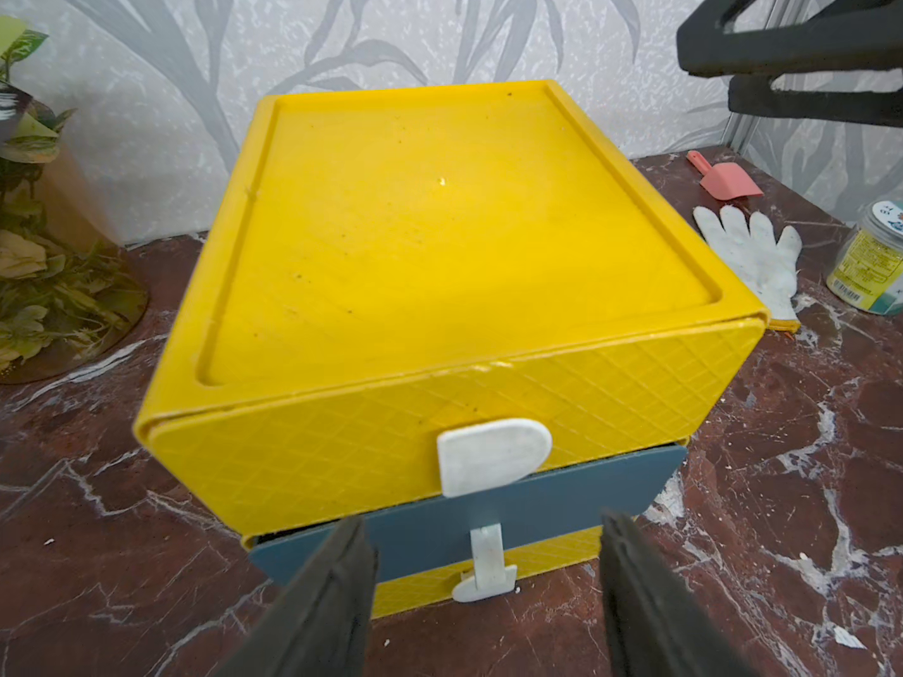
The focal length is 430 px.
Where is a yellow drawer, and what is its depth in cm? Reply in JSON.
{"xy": [450, 269], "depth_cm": 15.4}
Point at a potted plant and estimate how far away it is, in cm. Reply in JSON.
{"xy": [2, 272], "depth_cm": 31.9}
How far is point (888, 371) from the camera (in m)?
0.410
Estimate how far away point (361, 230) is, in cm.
16.8
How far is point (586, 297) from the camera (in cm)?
14.6
